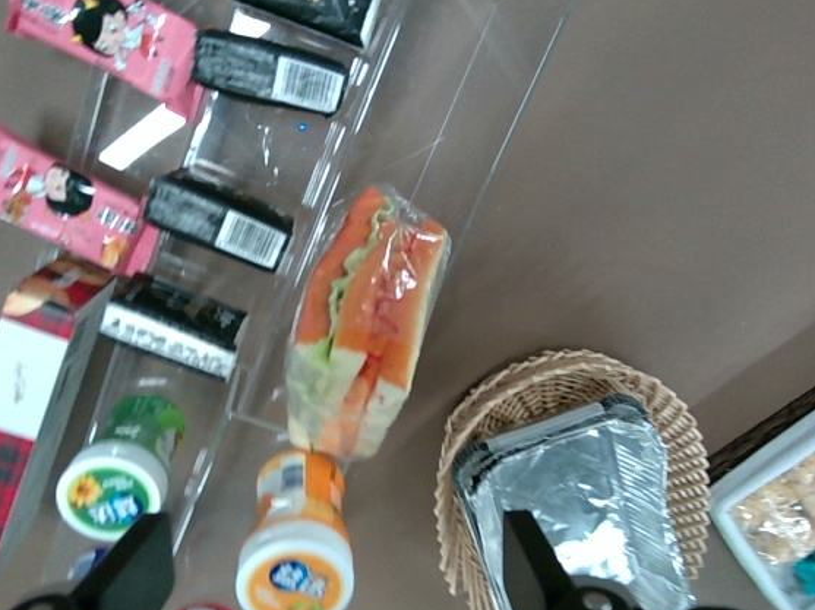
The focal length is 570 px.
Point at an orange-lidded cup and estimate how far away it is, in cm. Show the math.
Location: (294, 558)
Endpoints: (249, 534), (350, 549)
Apparent size = sqrt((350 - 249)**2 + (549 - 534)**2) = 102 px
Actual size ~ 4.8 cm
Depth = focal length * actual size / apparent size = 570 * 4.8 / 102 = 26.8 cm
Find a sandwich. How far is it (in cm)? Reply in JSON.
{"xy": [365, 324], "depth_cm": 21.0}
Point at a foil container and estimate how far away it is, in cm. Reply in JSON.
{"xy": [584, 505], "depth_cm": 48.6}
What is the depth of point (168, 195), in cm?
28.2
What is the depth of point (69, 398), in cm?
38.0
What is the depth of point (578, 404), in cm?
46.5
